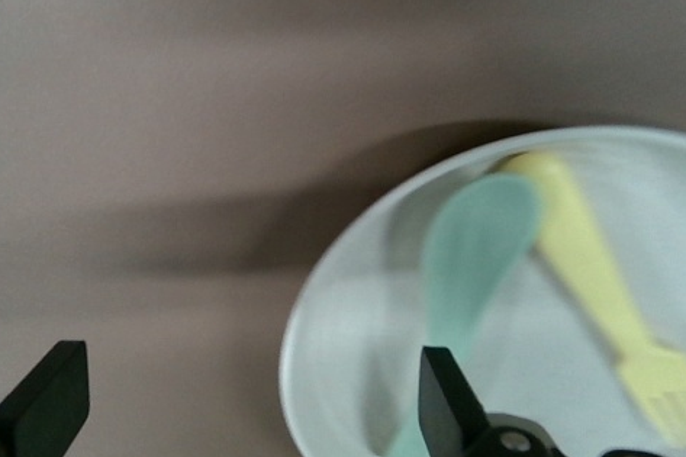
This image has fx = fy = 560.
Query: lateral offset of the fork from the gripper fingers? [inches]
Result: right by 6.5 inches
Query: how far do the fingers have to go forward to get to the fork
[inches]
Result: 2.5 inches
Query: I'd like to know the vertical offset, gripper frame, from my fingers' line to the fork. [inches]
Result: down by 1.2 inches
